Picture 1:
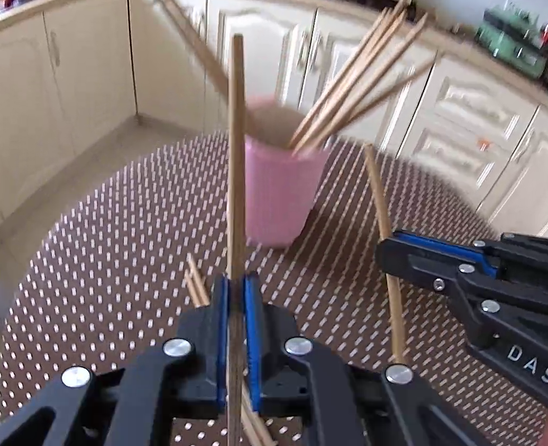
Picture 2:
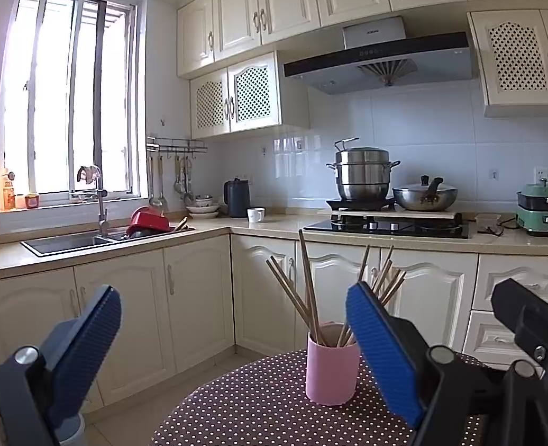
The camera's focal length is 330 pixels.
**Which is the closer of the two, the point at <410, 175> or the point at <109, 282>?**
the point at <109, 282>

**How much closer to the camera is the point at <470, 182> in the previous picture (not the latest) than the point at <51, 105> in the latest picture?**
347 mm

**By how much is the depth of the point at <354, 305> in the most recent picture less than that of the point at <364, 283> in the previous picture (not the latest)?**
184 mm

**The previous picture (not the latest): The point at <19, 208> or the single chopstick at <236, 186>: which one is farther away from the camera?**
the point at <19, 208>

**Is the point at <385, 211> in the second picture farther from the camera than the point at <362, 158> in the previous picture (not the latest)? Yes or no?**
yes

